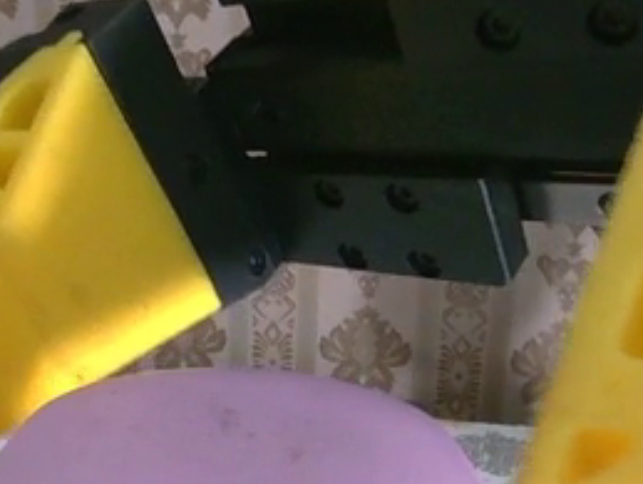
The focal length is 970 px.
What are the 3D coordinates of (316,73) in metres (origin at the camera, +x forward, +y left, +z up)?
(0.169, 0.001, 0.028)

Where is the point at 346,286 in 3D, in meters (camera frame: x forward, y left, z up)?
(0.720, -0.017, -0.034)

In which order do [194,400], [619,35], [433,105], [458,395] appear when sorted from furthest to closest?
1. [458,395]
2. [433,105]
3. [619,35]
4. [194,400]

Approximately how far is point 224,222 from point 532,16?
0.239ft

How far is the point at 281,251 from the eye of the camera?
0.655 ft

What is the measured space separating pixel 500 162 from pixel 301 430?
3.64 inches

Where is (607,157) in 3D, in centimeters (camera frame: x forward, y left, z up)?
(14.8, -4.1, 1.2)

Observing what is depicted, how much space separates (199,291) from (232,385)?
0.10 metres

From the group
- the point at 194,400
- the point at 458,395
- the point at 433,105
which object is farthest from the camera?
the point at 458,395

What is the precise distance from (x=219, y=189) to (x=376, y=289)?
53.7 cm

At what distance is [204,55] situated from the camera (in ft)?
2.26

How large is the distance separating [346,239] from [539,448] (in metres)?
0.10

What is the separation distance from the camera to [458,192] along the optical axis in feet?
0.54

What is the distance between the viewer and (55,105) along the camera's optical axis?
15.3cm

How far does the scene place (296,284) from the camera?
0.72 m

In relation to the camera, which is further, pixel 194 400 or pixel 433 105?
pixel 433 105

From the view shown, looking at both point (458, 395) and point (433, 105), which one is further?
point (458, 395)

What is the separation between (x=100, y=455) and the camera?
0.07 m

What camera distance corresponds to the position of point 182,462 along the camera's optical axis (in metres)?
0.07

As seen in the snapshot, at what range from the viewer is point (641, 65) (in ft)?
0.44

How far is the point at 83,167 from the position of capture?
0.515ft
